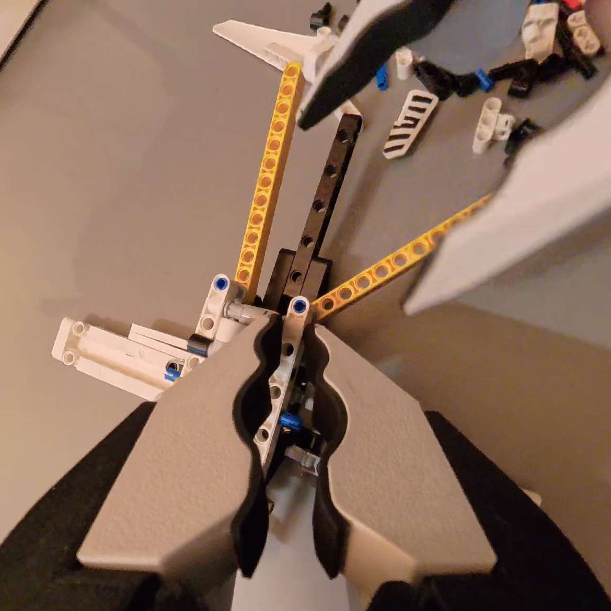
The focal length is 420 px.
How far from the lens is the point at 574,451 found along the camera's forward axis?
6.17 inches

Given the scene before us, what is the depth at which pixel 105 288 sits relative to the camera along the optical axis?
0.234 m

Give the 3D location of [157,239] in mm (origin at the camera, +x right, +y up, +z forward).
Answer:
(-81, 33, 238)

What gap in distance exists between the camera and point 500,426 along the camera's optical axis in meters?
0.166

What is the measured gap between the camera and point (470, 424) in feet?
0.552

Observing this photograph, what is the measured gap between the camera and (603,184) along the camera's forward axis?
9.9cm

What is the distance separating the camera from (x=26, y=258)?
0.255 meters

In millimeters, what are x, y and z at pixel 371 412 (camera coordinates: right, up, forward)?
(15, -25, 92)

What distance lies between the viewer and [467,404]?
0.172m

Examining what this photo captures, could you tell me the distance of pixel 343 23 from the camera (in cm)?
25.1

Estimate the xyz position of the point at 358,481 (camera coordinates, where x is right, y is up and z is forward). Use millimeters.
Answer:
(10, -33, 73)

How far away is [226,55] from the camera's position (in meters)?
0.273

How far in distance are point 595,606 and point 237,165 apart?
234mm
